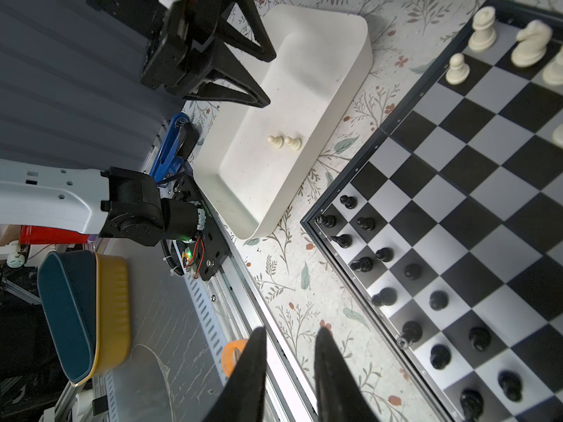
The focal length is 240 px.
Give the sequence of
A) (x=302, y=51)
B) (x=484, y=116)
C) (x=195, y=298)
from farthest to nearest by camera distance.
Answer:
(x=195, y=298) → (x=302, y=51) → (x=484, y=116)

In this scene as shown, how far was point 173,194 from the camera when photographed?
19.69 inches

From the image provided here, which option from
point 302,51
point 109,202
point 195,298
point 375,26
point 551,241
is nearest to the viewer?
point 551,241

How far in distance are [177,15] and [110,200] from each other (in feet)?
0.752

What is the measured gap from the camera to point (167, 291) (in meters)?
0.465

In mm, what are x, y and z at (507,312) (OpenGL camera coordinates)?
(153, -64, -155)

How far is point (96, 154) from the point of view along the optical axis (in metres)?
0.574

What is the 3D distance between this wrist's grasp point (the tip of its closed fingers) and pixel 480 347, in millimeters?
136

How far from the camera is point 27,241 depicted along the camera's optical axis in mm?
744

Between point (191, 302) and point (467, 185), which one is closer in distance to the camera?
point (467, 185)

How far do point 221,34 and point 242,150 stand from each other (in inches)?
6.87

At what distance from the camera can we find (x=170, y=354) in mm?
426

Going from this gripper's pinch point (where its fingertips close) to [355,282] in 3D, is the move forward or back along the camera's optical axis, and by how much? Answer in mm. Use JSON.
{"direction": "forward", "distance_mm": 129}

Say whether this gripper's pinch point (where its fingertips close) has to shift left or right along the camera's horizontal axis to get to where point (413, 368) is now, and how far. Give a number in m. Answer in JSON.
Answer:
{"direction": "right", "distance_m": 0.101}

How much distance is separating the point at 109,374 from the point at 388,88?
2.511 ft

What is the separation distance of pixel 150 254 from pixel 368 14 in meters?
0.559

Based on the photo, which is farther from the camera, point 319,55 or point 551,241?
point 319,55

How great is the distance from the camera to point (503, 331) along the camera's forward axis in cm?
15.5

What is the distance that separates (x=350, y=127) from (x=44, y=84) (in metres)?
0.561

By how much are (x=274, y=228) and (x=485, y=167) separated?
22.4cm

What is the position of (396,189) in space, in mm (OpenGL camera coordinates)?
(104, 18, -210)

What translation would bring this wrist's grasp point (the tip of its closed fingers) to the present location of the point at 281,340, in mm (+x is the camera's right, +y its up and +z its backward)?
(-2, -99, -195)

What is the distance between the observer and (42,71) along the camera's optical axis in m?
0.438

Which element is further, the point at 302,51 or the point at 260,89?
the point at 302,51

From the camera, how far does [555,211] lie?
0.479 ft

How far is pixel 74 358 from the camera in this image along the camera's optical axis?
21.20 inches

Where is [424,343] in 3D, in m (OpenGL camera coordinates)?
(0.113, -0.097, -0.182)
